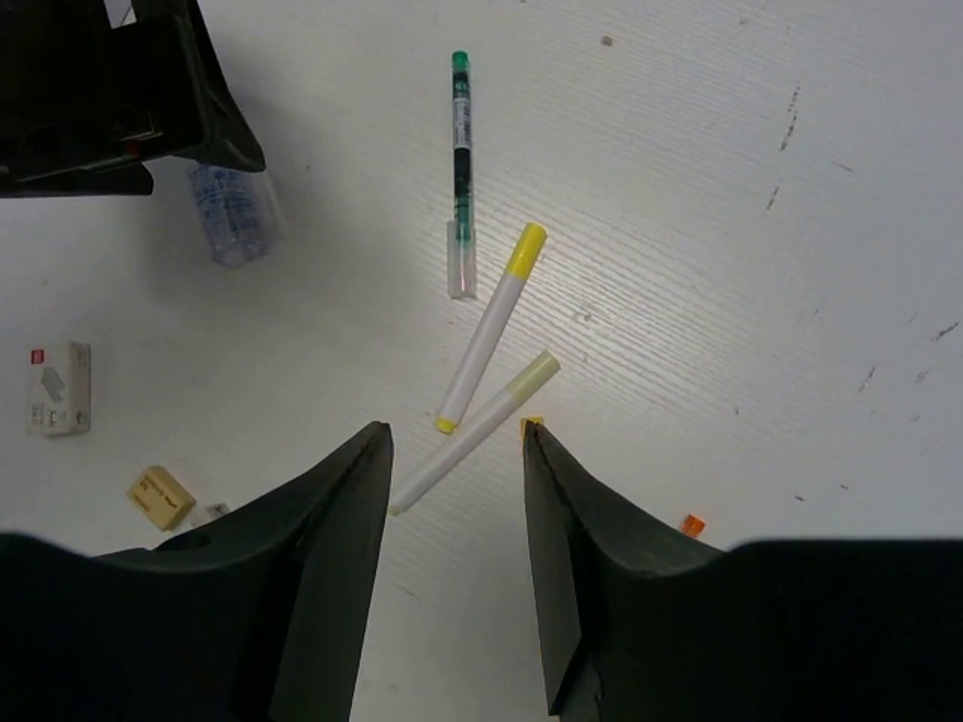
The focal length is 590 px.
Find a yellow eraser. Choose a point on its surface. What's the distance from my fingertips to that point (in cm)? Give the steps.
Where the fingertips would meet: at (456, 435), depth: about 14.9 cm
Yellow eraser: at (166, 503), depth: about 33.4 cm
Forward = object depth - fingertip depth = 33.4 - 14.9 = 18.5 cm
Right of the fingertips: about -17.4 cm
Down from the fingertips: about 6.0 cm
Distance = sqrt(forward^2 + right^2 + down^2) = sqrt(18.5^2 + (-17.4)^2 + 6.0^2) = 26.1 cm
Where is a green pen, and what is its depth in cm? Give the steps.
Position in the image: (462, 285)
Edge pixels: (462, 51), (462, 298)
Span in the image = 298 - 51 = 247 px
Real span: about 14.3 cm
Distance = focal length * real span / span in the image = 590 * 14.3 / 247 = 34.2 cm
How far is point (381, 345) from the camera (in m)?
0.335
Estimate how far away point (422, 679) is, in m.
0.316
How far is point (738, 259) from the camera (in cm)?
30.8
